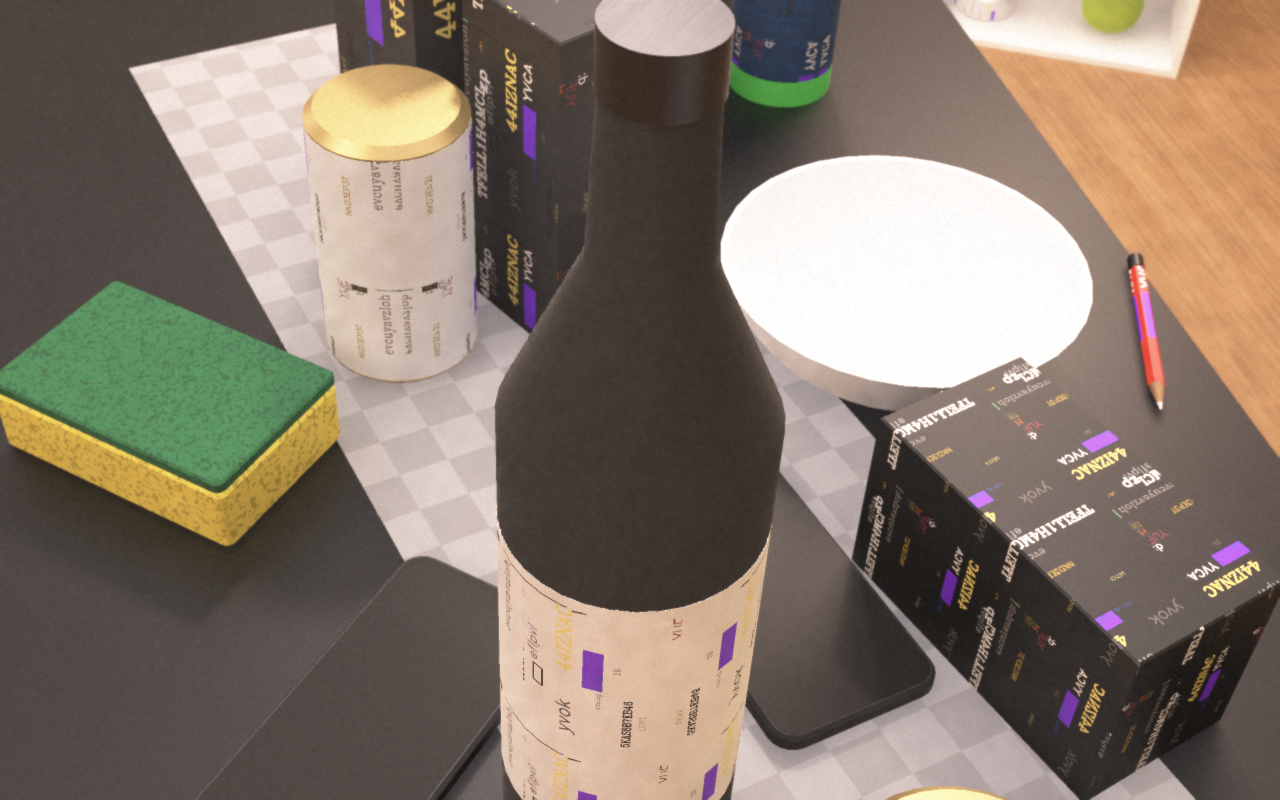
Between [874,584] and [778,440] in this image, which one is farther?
[874,584]

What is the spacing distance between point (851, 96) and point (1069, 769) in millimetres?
438

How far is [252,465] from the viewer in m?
0.623

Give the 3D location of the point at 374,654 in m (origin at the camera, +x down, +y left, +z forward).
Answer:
(0.091, 0.095, 0.586)

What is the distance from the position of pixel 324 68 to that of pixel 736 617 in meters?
0.537

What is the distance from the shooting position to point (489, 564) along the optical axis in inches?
24.83

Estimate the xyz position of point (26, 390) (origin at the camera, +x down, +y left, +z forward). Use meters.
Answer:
(-0.004, 0.239, 0.638)

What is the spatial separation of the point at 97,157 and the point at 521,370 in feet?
1.583

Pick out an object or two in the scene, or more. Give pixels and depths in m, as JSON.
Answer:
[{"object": "bowl", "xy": [901, 277], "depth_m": 0.763}, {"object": "can", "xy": [393, 220], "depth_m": 0.640}]

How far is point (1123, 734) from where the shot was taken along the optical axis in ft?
1.777

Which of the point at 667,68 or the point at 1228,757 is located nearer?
the point at 667,68

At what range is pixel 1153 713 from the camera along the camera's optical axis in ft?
1.790

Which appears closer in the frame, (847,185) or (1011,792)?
(1011,792)

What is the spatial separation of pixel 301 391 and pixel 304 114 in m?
0.108

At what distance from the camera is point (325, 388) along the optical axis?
650 mm

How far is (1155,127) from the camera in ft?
6.891

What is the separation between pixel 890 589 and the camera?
623mm

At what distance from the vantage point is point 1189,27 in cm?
213.8
